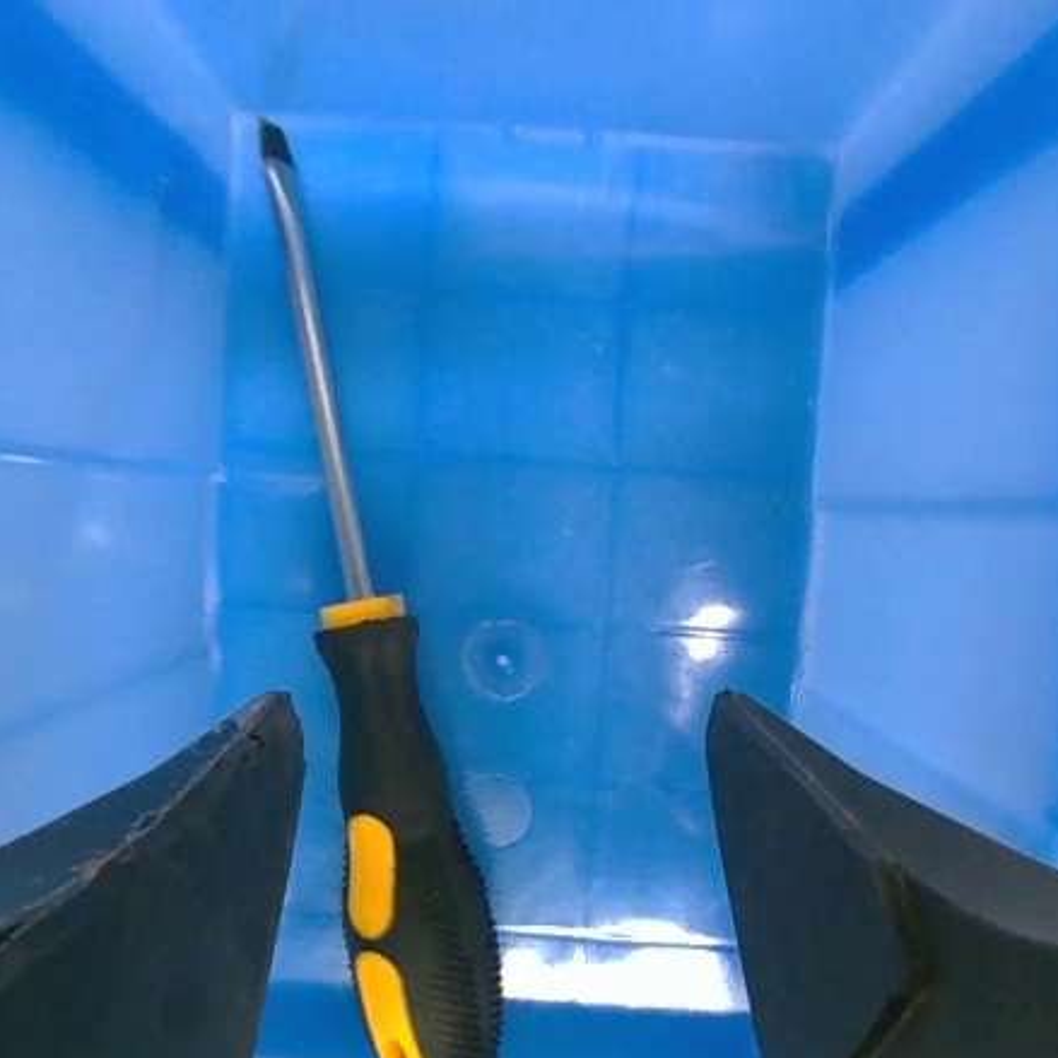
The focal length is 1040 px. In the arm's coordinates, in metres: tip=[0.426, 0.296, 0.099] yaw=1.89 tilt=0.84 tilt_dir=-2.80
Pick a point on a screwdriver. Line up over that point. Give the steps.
Screwdriver: pixel (420, 921)
Spot straight below the gripper: (523, 658)
Gap right in the image ≈ -0.019 m
Gap up in the image ≈ -0.048 m
Image right, in the arm's axes = (cos(yaw), sin(yaw)) = (cos(1.89), sin(1.89)) = (-0.314, 0.949)
Image up, in the arm's axes = (-sin(yaw), cos(yaw)) = (-0.949, -0.314)
Move = gap right * image right + gap up * image up = -0.019 * (-0.314, 0.949) + (-0.048) * (-0.949, -0.314) = (0.052, -0.003) m
Goal = tip + move = (0.426, 0.296) + (0.052, -0.003) = (0.478, 0.293) m
Length of the move = sqrt(0.052^2 + (-0.003)^2) = 0.052 m
Lined up before the move (within 0.02 m)? 0.052 >= 0.02, so no
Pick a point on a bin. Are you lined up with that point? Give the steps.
Bin: pixel (767, 254)
Spot straight below the gripper: (523, 658)
Gap right in the image ≈ 0.051 m
Gap up in the image ≈ 0.084 m
Image right, in the arm's axes = (cos(yaw), sin(yaw)) = (cos(1.89), sin(1.89)) = (-0.314, 0.949)
Image up, in the arm's axes = (-sin(yaw), cos(yaw)) = (-0.949, -0.314)
Move = gap right * image right + gap up * image up = 0.051 * (-0.314, 0.949) + 0.084 * (-0.949, -0.314) = (-0.096, 0.022) m
Goal = tip + move = (0.426, 0.296) + (-0.096, 0.022) = (0.330, 0.318) m
Length of the move = sqrt((-0.096)^2 + 0.022^2) = 0.098 m
Lined up (within 0.02 m)? 0.098 >= 0.02, so no
